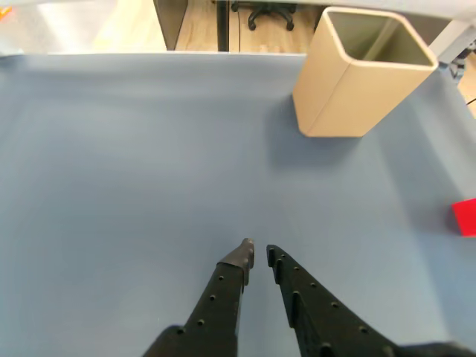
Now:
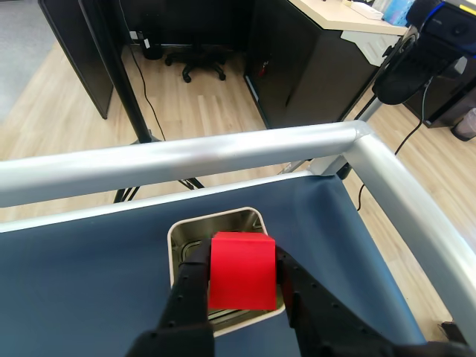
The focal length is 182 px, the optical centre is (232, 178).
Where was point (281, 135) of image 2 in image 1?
out of view
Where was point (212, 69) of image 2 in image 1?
[280, 16]
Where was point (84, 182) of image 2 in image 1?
out of view
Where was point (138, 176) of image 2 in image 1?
out of view
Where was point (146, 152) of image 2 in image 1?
out of view
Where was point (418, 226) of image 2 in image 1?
out of view
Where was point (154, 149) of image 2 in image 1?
out of view
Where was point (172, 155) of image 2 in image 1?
out of view
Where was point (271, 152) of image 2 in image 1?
out of view
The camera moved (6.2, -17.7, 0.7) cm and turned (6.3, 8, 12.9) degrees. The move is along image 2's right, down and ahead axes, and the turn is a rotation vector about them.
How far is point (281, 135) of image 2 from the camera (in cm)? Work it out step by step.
In image 1: out of view, so can't triangulate
Depth by eye ≈ 19.5 cm
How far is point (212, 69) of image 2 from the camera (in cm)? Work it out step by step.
In image 1: (280, 16)
Lens distortion: small
Without the rotation = (280, 16) rotated by (-6.3, -8, -12.9) degrees = (220, 47)
Shift in y = 47 − 69 = -22 px
Pixels from centre = 47 − 178 = -131 px
Depth = (focal length × move down − pixels from centre × move ahead) ÷ shift = (182 × (-17.7) − (-131) × 0.7) ÷ (-22) = (-3221.4 − (-91.7)) ÷ (-22) = -3129.7 ÷ (-22) = 142.3 cm
